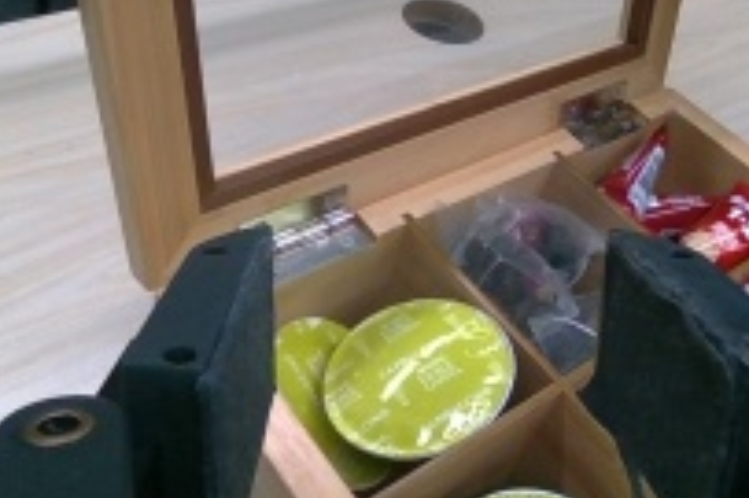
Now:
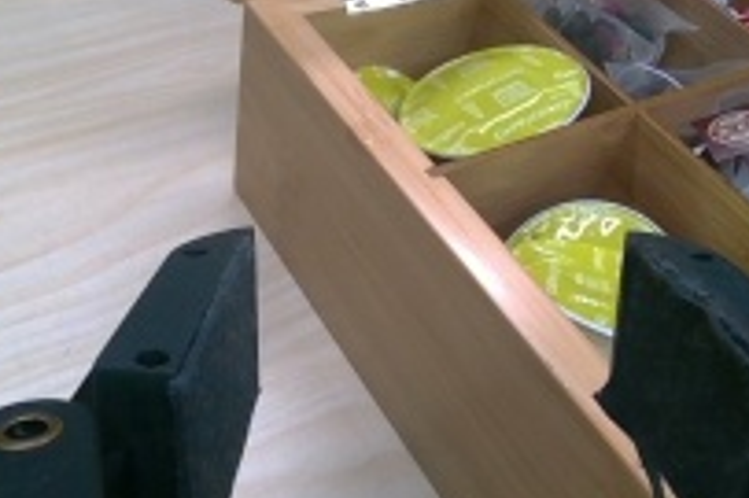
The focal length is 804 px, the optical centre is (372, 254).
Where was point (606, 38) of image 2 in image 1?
[527, 279]
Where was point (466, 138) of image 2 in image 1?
[392, 431]
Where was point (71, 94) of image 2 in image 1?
out of view
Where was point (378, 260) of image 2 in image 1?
out of view
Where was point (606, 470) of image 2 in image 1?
out of view
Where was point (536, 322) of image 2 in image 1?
out of view
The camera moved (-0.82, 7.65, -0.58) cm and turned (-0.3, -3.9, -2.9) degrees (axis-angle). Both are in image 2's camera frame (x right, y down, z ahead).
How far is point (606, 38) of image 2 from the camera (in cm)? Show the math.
In image 1: (527, 279)
Lens distortion: small
Corrected for the turn = (527, 279) rotated by (0.3, 3.9, 2.9) degrees = (583, 284)
Shift in y = 284 - 38 = 246 px
Pixels from centre = 284 - 254 = 30 px
Depth = (focal length * move down - pixels from centre * move ahead) / shift = (804 * 7.65 - 30 * (-0.58)) / 246 = (6150.6 - (-17.4)) / 246 = 6168 / 246 = 25.1 cm
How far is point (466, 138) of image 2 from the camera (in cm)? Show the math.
In image 1: (392, 431)
Lens distortion: small
Corrected for the turn = (392, 431) rotated by (0.3, 3.9, 2.9) degrees = (438, 429)
Shift in y = 429 - 138 = 291 px
Pixels from centre = 429 - 254 = 175 px
Depth = (focal length * move down - pixels from centre * move ahead) / shift = (804 * 7.65 - 175 * (-0.58)) / 291 = (6150.6 - (-101.5)) / 291 = 6252.1 / 291 = 21.5 cm
